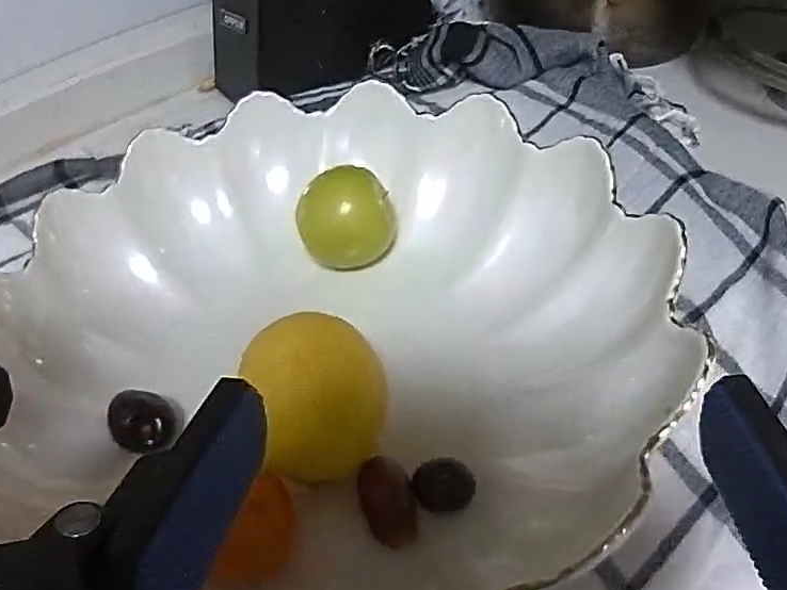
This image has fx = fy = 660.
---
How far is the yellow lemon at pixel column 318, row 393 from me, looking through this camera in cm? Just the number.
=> 20.1
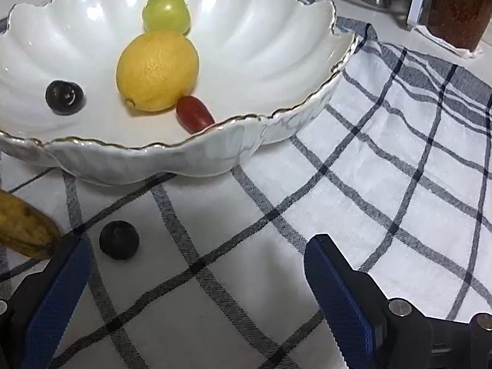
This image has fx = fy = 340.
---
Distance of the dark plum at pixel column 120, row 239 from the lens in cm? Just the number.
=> 16.5
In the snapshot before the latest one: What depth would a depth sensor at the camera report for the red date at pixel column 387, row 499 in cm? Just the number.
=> 20.2
